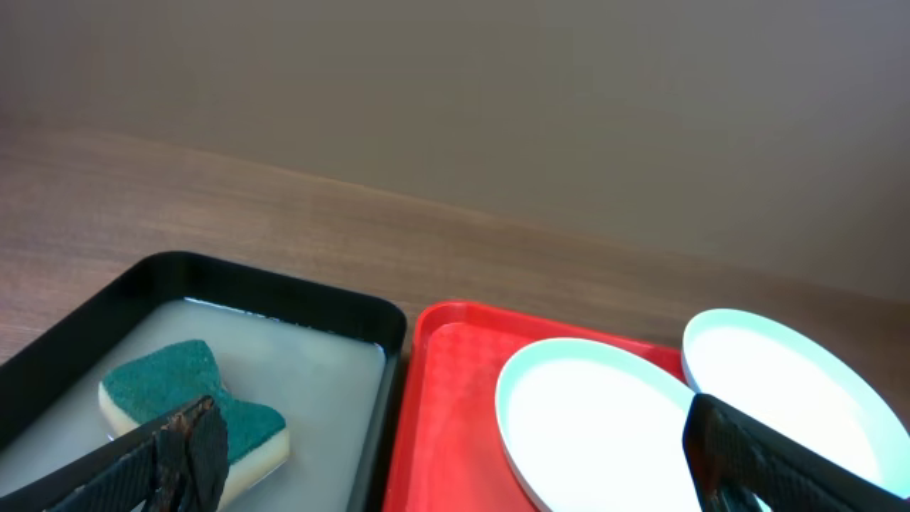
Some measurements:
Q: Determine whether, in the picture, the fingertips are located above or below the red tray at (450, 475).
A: The fingertips appear above the red tray at (450, 475) in the picture.
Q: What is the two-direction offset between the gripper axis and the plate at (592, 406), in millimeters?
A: Move 103mm right and 184mm down.
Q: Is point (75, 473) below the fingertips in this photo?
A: Yes.
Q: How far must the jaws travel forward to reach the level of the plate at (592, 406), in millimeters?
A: Roughly 195mm.
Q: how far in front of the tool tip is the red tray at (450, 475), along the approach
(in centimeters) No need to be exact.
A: That'd be 11cm.
